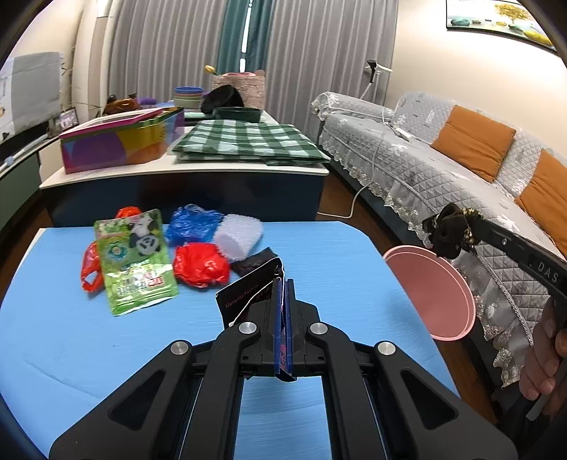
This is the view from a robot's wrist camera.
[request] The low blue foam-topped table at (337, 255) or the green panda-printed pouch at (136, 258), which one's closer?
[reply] green panda-printed pouch
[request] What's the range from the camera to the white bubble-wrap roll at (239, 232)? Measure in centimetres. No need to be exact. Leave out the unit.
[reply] 28
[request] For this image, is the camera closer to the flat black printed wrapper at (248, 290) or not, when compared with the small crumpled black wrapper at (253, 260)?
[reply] Yes
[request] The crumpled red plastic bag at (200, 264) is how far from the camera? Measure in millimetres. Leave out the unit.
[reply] 253
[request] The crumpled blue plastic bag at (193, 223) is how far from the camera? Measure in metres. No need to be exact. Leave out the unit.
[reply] 0.30
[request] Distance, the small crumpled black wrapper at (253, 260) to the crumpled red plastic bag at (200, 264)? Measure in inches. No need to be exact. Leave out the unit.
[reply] 3
